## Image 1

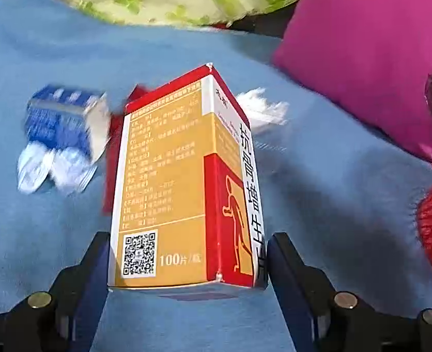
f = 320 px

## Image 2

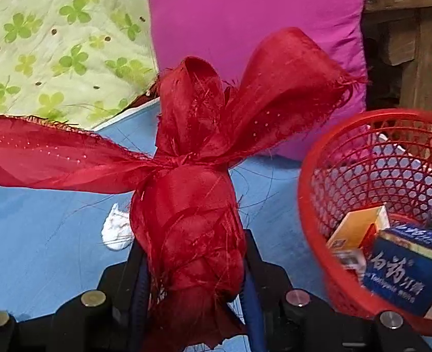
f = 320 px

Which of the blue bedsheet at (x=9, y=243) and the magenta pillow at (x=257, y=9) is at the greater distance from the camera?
the blue bedsheet
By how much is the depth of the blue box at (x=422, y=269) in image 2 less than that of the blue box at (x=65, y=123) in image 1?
0.096 m
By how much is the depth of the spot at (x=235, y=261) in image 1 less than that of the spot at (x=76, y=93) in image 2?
0.744 m
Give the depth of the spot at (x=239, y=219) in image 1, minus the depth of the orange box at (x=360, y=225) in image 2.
-0.187 m
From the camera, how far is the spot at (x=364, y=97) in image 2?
0.381 m
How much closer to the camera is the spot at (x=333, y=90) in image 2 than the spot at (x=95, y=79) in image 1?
0.345 m
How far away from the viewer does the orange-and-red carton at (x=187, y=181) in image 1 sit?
0.104 m
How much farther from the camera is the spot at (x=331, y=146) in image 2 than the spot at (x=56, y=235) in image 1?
0.053 m
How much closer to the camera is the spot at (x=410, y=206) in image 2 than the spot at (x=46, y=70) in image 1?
0.077 m
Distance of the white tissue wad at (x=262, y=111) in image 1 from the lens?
0.375 m
